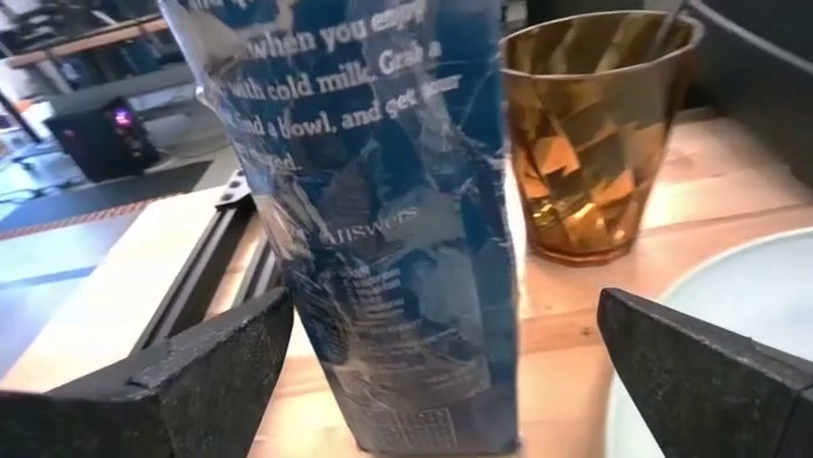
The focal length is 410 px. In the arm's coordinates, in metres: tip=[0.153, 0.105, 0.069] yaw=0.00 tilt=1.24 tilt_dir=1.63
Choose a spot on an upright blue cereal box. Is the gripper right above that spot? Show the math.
Upright blue cereal box: pixel (395, 255)
Going straight down, the gripper lands at: (448, 304)
Error right in the picture ≈ -0.009 m
Error up in the picture ≈ -0.002 m
Picture right, in the arm's axes = (cos(yaw), sin(yaw)) = (cos(0.00), sin(0.00)) = (1.000, 0.000)
Picture up, in the arm's axes = (-sin(yaw), cos(yaw)) = (0.000, 1.000)
Move = error right × picture right + error up × picture up = -0.009 × (1.000, 0.000) + (-0.002) × (0.000, 1.000) = (-0.009, -0.002) m
New position = tip + move = (0.153, 0.105) + (-0.009, -0.002) = (0.144, 0.103) m
Length of the move = √((-0.009)² + (-0.002)²) = 0.009 m
Lined up (within 0.02 m)? 0.009 < 0.02, so yes
